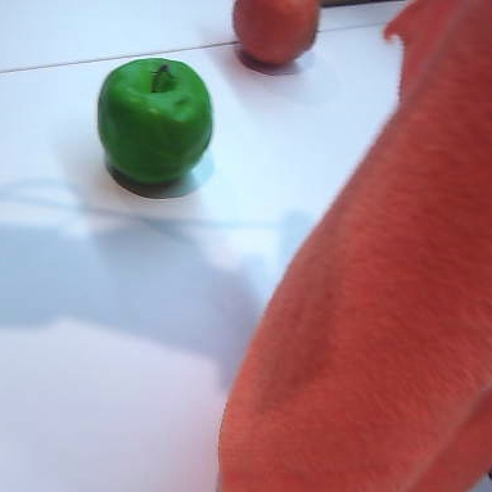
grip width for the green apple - 7.6 centimetres
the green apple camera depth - 37.1 centimetres
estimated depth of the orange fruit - 47.7 centimetres
